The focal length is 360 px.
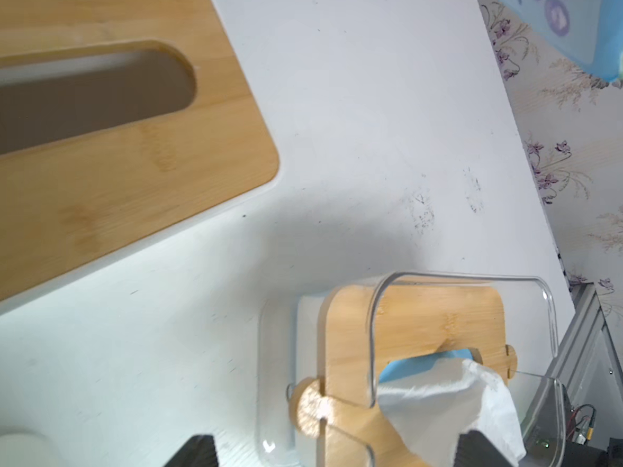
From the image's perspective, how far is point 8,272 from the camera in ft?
0.41

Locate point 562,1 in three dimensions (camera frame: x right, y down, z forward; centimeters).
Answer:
(9.1, -7.8, 12.4)

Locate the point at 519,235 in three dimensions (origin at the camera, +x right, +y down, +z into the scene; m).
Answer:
(0.274, 0.003, 0.447)

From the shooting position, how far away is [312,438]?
169 mm

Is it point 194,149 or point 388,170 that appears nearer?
point 194,149

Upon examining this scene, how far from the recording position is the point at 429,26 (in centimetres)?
39.3

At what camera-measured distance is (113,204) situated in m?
0.15

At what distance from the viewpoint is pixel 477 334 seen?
239 mm

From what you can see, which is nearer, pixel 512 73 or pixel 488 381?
pixel 488 381

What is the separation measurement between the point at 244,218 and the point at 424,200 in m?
0.19

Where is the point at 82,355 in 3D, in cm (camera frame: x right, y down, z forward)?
(-11.0, 5.6, 18.0)

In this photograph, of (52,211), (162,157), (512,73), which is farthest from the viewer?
(512,73)

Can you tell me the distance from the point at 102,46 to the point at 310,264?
0.16 metres

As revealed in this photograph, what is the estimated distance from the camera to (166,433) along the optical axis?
194 millimetres

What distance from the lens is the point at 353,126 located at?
304 mm

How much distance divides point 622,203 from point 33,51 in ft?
2.29

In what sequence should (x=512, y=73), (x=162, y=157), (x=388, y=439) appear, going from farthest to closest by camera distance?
(x=512, y=73) → (x=388, y=439) → (x=162, y=157)

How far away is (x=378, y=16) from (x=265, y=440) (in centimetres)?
35.3

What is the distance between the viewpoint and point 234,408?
8.48 inches

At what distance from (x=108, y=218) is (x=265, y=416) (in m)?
0.15

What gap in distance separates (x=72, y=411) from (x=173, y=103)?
0.470 ft

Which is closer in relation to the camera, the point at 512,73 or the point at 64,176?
the point at 64,176

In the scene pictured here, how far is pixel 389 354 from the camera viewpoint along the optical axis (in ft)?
0.63
